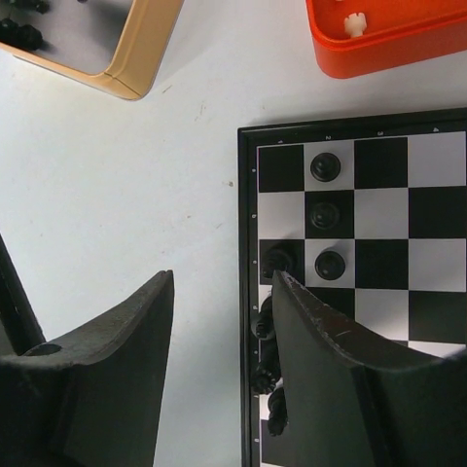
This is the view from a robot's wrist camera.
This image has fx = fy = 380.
The physical width of the black pawn @ x=325, y=167 comes out to 2 centimetres.
The z-distance from the camera to the black pawn @ x=325, y=167 is 27 centimetres.
By my estimate, the board @ x=427, y=224 is 26 centimetres from the camera.
